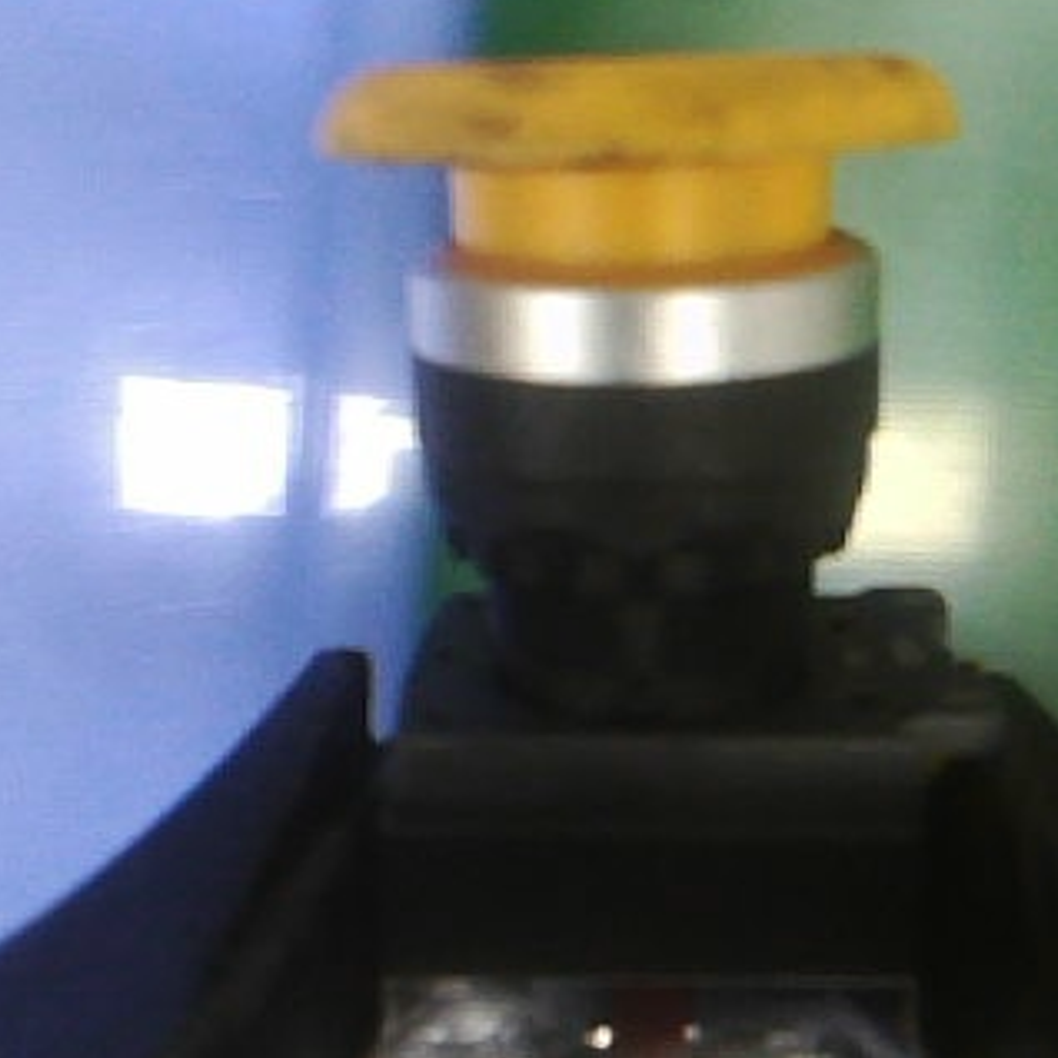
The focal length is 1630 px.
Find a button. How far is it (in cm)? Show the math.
Pixel: (640, 354)
Endpoints: (640, 58), (640, 723)
Apparent size = 723 − 58 = 665 px
True size ≈ 4.1 cm
Depth = focal length × true size ÷ apparent size = 1630 × 4.1 ÷ 665 = 10.0 cm
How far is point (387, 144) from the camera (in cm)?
9.5
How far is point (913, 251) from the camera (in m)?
0.19
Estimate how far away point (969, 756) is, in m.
0.10
